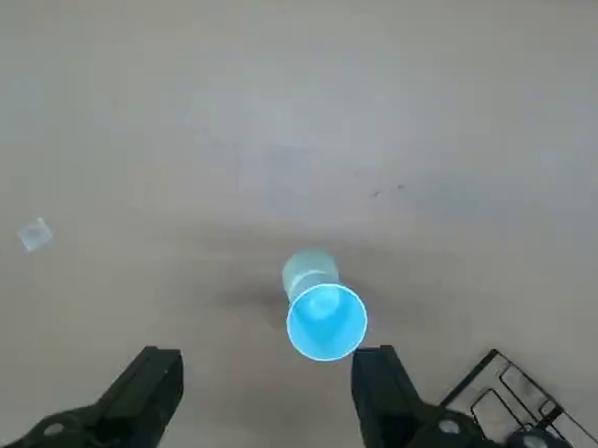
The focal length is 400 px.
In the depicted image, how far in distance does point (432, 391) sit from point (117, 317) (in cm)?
44.8

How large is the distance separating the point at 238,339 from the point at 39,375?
28.4 centimetres

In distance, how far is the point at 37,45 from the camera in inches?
19.51

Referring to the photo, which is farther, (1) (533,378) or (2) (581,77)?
(1) (533,378)

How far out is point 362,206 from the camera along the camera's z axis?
1.719 ft

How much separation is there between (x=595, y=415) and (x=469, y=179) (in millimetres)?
386

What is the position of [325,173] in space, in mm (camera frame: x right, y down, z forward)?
(34, -65, 518)

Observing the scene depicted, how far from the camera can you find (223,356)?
0.55 meters

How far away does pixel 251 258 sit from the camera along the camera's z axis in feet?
1.74

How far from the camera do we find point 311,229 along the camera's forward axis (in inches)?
20.74

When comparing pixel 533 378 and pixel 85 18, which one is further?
pixel 533 378

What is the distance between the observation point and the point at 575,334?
0.55m

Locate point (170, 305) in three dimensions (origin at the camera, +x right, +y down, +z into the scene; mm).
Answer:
(-173, 110, 537)

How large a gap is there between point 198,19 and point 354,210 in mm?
309

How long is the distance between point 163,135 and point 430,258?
0.38 meters

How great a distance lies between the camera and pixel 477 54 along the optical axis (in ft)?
1.65

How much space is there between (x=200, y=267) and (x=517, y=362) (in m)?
0.46

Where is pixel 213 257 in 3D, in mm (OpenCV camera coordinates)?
(-114, 45, 530)

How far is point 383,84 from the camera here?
50.6 cm

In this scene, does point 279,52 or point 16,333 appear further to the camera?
point 16,333

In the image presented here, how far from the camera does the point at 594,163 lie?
1.706 feet
